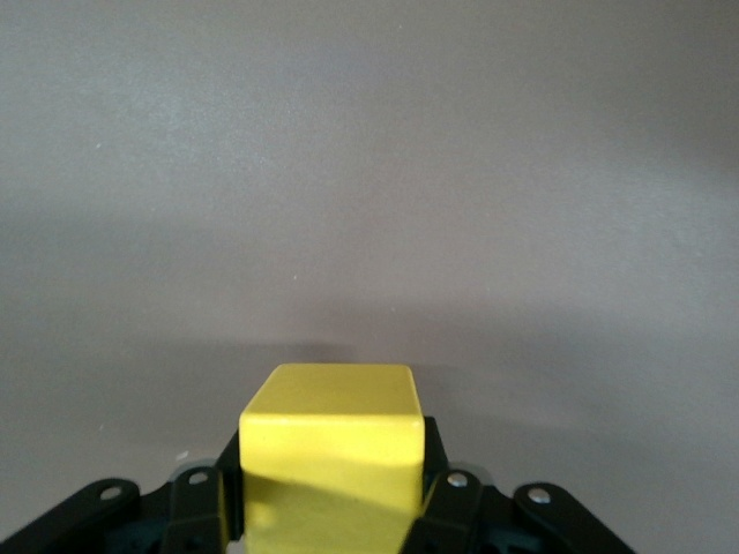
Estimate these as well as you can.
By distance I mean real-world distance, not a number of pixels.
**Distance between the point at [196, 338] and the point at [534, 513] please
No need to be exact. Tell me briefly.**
Looks like 6in.

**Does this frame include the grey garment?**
no

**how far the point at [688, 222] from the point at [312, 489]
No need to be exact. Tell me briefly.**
Somewhere around 7in.

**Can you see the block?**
yes

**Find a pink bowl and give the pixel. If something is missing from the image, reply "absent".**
absent

